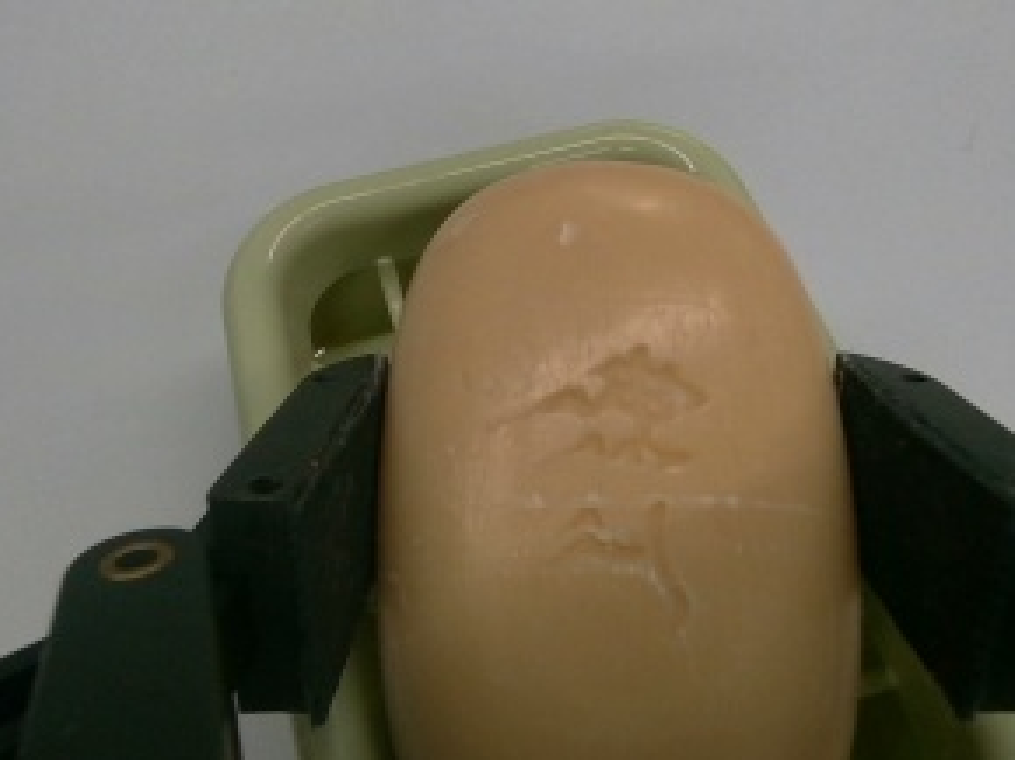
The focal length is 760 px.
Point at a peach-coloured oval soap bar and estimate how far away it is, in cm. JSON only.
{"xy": [621, 618], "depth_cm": 7.1}
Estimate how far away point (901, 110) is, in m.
0.176
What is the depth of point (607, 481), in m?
0.075
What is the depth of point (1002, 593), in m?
0.066
